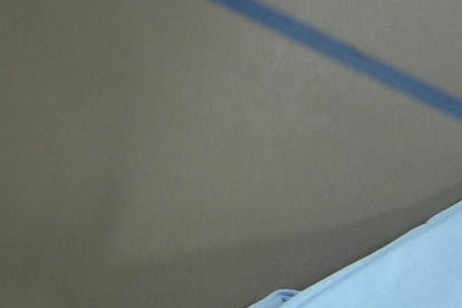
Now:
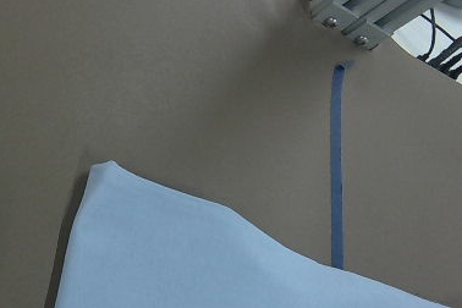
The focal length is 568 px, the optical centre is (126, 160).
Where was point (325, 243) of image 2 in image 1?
out of view
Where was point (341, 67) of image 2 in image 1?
out of view
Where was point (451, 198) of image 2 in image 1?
out of view
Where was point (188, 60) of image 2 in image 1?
out of view
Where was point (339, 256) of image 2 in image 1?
out of view
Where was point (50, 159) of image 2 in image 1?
out of view
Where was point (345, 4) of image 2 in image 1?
out of view
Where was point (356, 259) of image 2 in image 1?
out of view
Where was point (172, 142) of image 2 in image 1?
out of view
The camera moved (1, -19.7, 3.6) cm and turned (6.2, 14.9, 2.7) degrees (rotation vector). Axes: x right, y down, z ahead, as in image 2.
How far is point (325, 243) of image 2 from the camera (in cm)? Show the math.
Match in image 1: out of view, so can't triangulate
Estimated depth: about 36.1 cm
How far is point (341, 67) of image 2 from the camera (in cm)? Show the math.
Match in image 1: out of view, so can't triangulate
Estimated depth: about 43.3 cm
